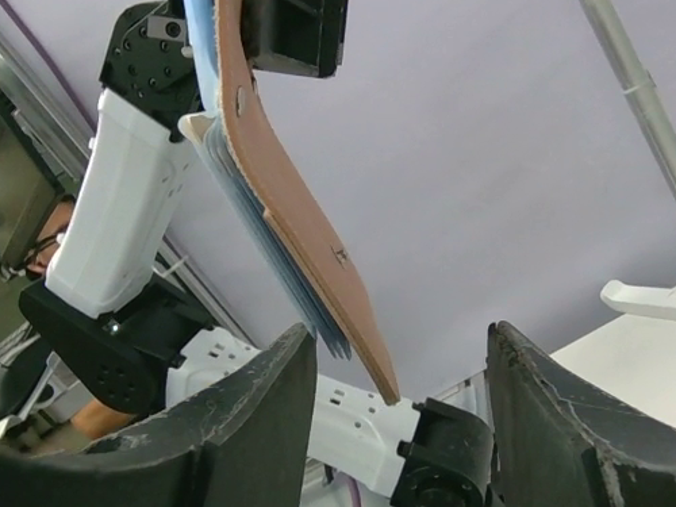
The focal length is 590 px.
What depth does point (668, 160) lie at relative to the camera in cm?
47.7

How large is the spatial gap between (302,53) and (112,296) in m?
0.276

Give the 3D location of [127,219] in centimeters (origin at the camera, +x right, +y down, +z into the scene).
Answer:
(-13.9, -2.2, 41.1)

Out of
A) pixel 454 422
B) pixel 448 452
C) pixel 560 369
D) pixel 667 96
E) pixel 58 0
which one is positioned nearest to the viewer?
pixel 560 369

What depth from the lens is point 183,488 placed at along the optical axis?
0.207ft

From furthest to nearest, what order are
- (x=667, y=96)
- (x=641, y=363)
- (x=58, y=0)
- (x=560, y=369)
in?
(x=58, y=0), (x=667, y=96), (x=641, y=363), (x=560, y=369)

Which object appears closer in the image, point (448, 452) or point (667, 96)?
point (448, 452)

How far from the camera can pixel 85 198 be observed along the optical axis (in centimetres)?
41.3

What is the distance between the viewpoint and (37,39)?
0.735 metres

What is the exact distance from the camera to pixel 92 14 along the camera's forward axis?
0.711 m

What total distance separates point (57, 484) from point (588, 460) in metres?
0.054

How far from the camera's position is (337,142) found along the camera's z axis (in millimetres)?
703

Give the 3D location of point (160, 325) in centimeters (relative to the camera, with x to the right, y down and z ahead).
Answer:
(-13.4, 5.5, 46.4)

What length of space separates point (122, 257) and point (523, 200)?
0.457 meters

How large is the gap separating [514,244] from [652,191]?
0.172m

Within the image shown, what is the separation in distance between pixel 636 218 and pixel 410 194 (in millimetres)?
273

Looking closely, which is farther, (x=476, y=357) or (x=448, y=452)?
(x=476, y=357)

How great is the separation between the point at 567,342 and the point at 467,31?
16.03 inches

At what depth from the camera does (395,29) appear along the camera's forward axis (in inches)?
25.40

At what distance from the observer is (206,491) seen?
2.73 inches

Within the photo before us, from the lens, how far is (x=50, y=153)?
2.447 feet

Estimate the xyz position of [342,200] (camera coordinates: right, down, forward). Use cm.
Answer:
(0.8, -6.5, 72.7)

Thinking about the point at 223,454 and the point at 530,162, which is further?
the point at 530,162
